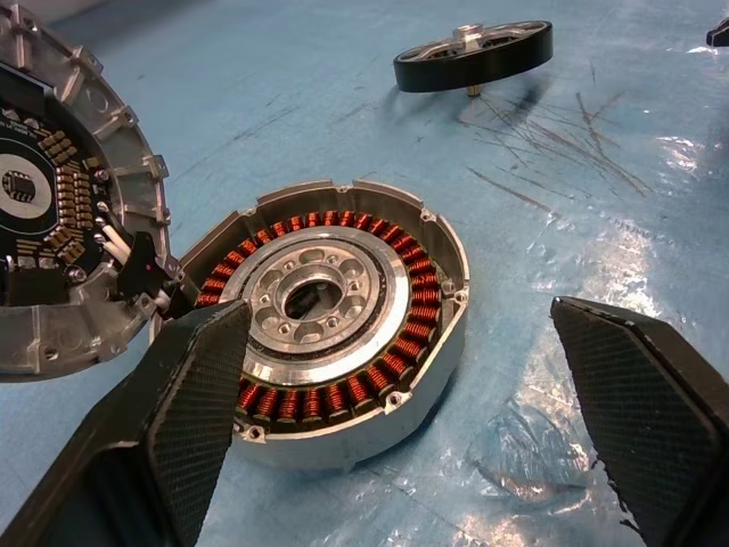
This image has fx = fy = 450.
farther item, point (636, 100) vs point (408, 401):
point (636, 100)
range point (408, 401) to point (257, 516):
54 mm
estimated depth of point (134, 246):
132 mm
